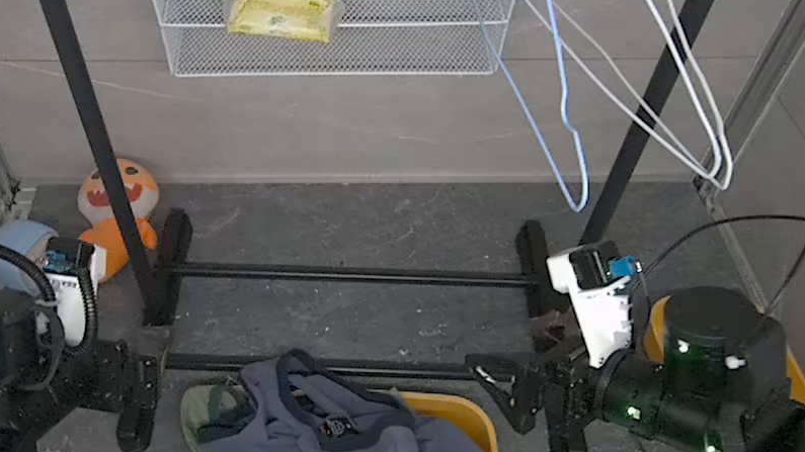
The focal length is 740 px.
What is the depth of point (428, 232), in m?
1.17
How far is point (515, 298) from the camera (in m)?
1.09
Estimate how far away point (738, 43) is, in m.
1.07
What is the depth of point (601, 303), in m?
0.57
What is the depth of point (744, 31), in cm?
105.4
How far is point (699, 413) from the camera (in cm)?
51.9
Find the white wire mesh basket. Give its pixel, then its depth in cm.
(247, 8), 88.3 cm
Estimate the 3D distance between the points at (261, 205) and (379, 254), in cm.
22.2
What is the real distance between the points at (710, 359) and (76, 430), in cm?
76.0
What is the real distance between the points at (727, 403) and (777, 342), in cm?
5.3
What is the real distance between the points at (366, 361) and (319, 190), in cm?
32.6
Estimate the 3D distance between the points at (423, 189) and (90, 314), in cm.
76.9
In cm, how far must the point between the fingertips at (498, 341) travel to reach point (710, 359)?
20.9
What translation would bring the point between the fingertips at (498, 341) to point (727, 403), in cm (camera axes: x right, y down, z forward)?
10.7, 1.8, -18.0
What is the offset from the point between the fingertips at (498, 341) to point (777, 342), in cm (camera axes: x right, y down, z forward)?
12.6, -2.6, -20.3
